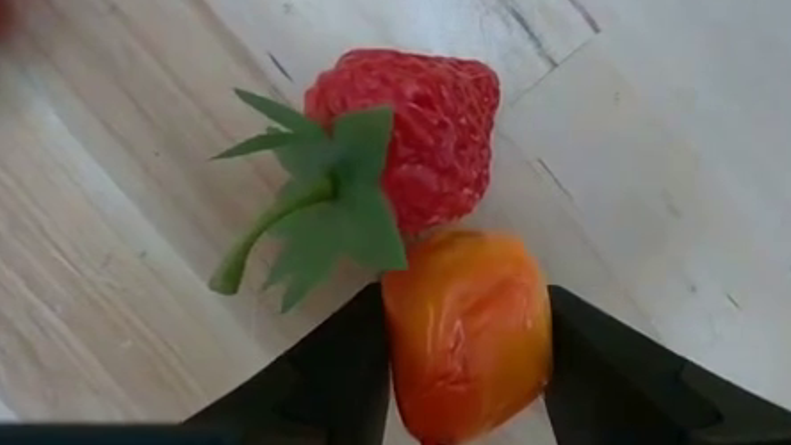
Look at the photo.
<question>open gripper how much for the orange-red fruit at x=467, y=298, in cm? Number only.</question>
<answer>2.4</answer>
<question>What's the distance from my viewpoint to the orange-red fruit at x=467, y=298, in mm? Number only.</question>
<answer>88</answer>
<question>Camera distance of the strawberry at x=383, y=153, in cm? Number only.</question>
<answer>8.2</answer>
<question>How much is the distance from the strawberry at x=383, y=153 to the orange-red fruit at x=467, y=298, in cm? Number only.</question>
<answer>2.5</answer>
